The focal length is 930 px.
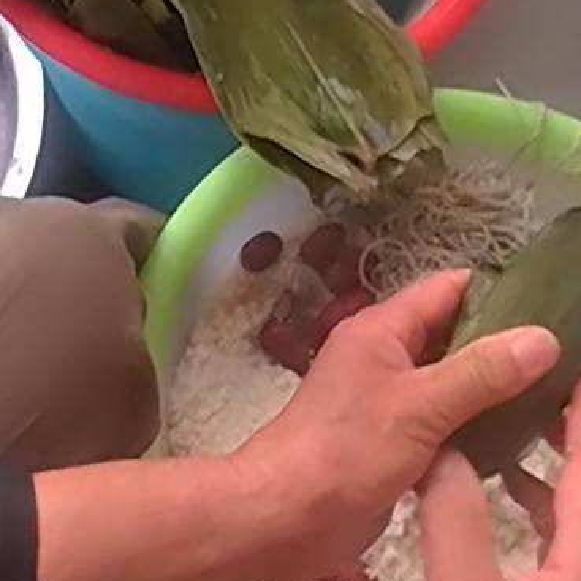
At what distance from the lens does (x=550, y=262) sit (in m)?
0.35

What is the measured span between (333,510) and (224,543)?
0.04 metres

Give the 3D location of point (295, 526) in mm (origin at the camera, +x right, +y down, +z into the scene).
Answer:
(0, 78, 322)

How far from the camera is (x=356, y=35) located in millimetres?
566

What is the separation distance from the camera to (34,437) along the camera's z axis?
0.34 meters

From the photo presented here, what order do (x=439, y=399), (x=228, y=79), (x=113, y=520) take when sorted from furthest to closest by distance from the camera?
(x=228, y=79)
(x=439, y=399)
(x=113, y=520)

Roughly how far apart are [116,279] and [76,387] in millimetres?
47

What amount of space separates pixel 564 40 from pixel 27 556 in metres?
0.86

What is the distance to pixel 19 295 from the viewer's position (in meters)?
0.34

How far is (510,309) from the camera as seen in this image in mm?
357

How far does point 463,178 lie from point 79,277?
0.29 meters

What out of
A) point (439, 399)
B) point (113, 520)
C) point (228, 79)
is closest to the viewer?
point (113, 520)

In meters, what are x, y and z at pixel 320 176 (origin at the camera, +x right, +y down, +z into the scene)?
(0.015, -0.061, 0.496)

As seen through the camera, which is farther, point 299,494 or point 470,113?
point 470,113

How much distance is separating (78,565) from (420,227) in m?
0.33

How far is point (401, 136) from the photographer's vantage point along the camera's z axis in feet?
1.65

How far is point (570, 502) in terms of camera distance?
0.34m

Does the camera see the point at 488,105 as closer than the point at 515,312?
No

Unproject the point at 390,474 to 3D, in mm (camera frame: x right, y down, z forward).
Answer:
(32, 62, 330)

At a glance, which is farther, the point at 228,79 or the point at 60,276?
the point at 228,79

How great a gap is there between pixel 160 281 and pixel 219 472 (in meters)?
0.19

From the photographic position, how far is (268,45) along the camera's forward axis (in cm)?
56.1

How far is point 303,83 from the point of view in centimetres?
53.8
